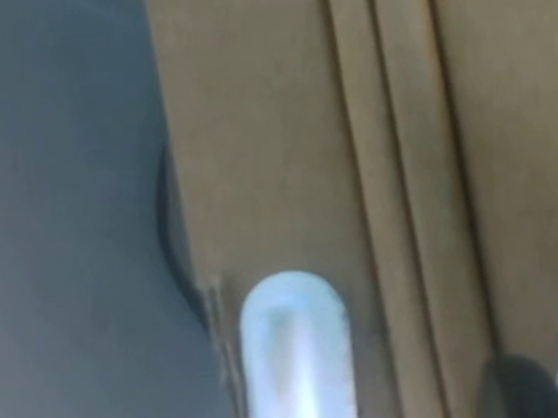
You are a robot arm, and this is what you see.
Operator: Can you tell how far the spot at column 555, row 349 is from the camera, in inches?
Robot: 5.0
Operator: Is the camera more than 10 inches away from the spot at column 445, row 117?
Robot: no
Operator: What's the camera's distance to the spot at column 471, row 135, in inches?
Robot: 5.1
Operator: Could you check if the spot at column 363, row 127 is closer to the camera than 7.4 inches?
Robot: yes
Operator: Measure how far the spot at column 381, row 333 and the spot at column 478, row 143 are from each other. (in inches)
Robot: 1.1
Operator: I want to know how far the spot at column 516, row 105 is from the camera. (in inches)
Robot: 5.1
Operator: Find the distance between the spot at column 445, row 117 and the spot at column 555, row 349. (in inches)
Robot: 1.3
Operator: In the actual world, the spot at column 363, row 127 is how far from the spot at column 516, row 105, in inches?
Robot: 0.8
